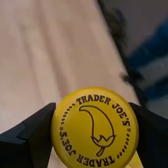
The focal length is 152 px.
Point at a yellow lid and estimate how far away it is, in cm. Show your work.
Pixel: (95, 127)
Edges: (51, 127), (138, 127)
Apparent size = 138 - 51 = 87 px
Actual size ≈ 4.7 cm
Depth = focal length × actual size / apparent size = 152 × 4.7 / 87 = 8.2 cm
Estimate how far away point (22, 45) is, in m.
0.37
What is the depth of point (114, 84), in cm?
38.3
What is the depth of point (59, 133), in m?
0.08
